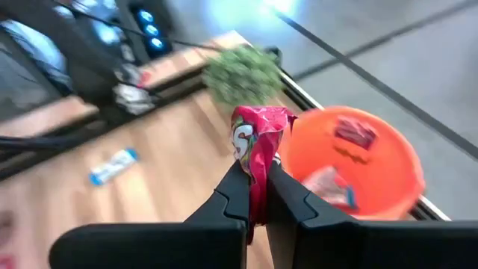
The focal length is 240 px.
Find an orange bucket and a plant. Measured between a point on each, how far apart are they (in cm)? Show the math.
Orange bucket: at (381, 169), depth: about 35.0 cm
Plant: at (241, 78), depth: about 44.4 cm
Offset in the image plane: about 25.2 cm
Depth offset = 44.4 - 35.0 = 9.4 cm
Distance = sqrt(offset in the image plane^2 + depth offset^2) = sqrt(25.2^2 + 9.4^2) = 26.9 cm
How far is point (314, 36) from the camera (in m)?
2.183
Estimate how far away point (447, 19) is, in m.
2.092
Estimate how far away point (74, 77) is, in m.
0.434
